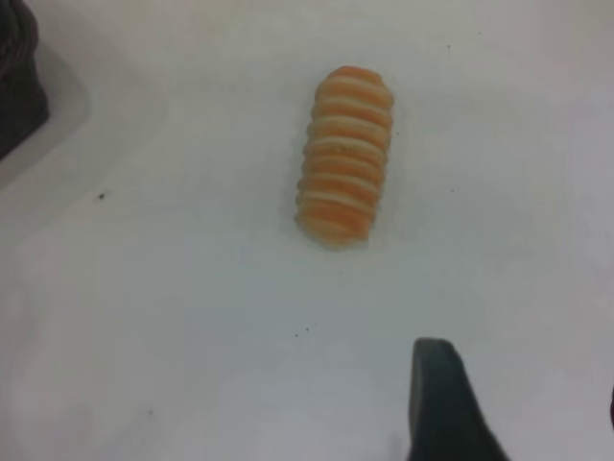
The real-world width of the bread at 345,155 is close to 6.2 cm.
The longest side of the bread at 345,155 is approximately 14.2 cm.
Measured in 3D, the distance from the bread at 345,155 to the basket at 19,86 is 24.6 cm.
